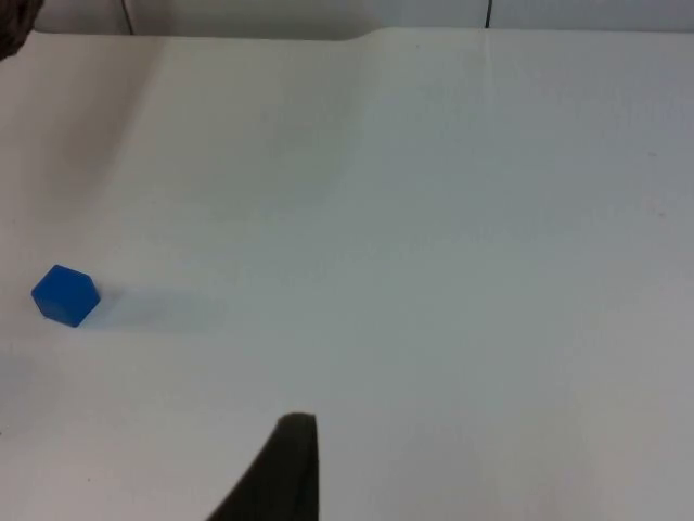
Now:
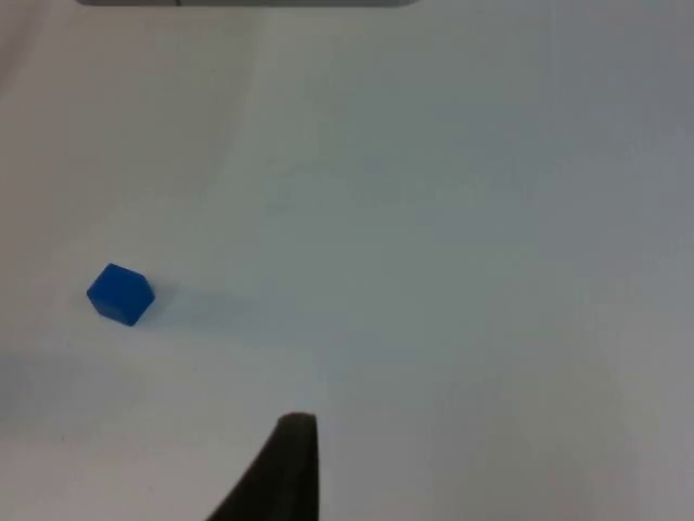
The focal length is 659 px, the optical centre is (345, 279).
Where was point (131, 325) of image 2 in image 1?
[75, 325]
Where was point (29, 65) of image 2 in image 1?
out of view
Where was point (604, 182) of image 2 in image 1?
[534, 199]
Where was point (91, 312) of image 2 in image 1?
[34, 311]
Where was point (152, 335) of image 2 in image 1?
[97, 335]
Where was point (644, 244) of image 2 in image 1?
[571, 253]
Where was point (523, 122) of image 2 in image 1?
[460, 146]
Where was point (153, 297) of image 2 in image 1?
[99, 299]
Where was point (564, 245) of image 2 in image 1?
[498, 253]
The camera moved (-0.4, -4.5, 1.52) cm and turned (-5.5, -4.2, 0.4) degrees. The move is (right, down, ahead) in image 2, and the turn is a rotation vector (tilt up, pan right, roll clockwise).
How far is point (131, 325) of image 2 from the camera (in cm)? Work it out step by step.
In image 1: (75, 325)
Lens distortion: small
Without the rotation = (75, 325) rotated by (5.5, 4.2, -0.4) degrees = (131, 263)
Disparity in y = 263 - 325 = -62 px
Pixels from centre = 263 - 279 = -16 px
Depth = (focal length * move down - pixels from centre * move ahead) / disparity = (659 * (-4.5) - (-16) * 1.52) / (-62) = (-2965.5 - (-24.32)) / (-62) = -2941.18 / (-62) = 47.4 cm
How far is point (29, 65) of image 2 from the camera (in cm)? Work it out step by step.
In image 1: out of view, so can't triangulate
Estimated depth: about 65.1 cm
